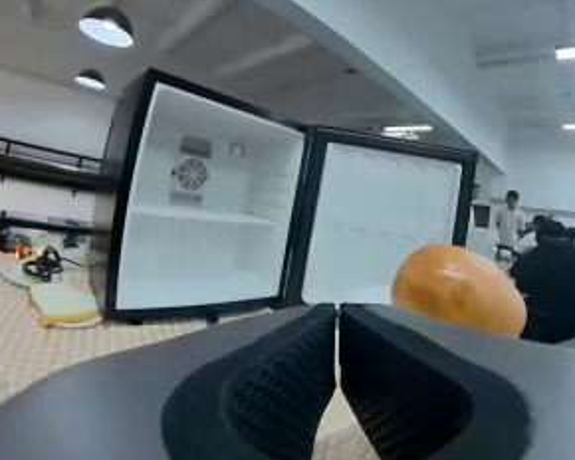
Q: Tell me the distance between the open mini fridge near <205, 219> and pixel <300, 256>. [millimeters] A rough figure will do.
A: around 243 mm
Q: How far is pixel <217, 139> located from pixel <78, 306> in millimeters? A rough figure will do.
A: around 538 mm
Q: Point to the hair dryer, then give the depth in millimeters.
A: no hair dryer in this image
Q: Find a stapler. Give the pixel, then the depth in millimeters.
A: not visible
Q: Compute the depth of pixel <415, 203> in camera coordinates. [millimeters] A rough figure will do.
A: around 702 mm
